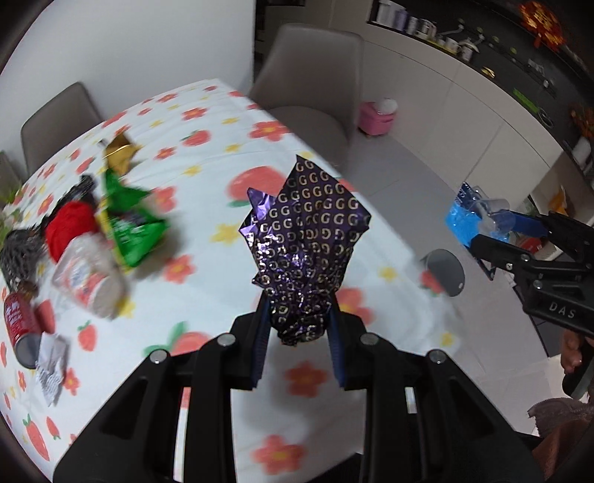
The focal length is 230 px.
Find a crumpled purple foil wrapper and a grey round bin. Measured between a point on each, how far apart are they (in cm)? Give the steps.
Crumpled purple foil wrapper: at (308, 238), depth ≈ 10.0 cm
Grey round bin: at (444, 271), depth ≈ 90.1 cm
Difference across the image ≈ 69.3 cm
Depth difference = 90.1 - 10.0 = 80.1 cm
Total distance = √(difference across the image² + depth difference²) = √(69.3² + 80.1²) = 105.9 cm
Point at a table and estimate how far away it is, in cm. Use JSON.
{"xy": [208, 156], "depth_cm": 30.3}
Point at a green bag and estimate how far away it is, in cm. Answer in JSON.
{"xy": [130, 227], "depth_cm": 17.7}
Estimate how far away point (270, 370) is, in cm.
17.2
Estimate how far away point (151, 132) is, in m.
0.337
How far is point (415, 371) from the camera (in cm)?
6.1
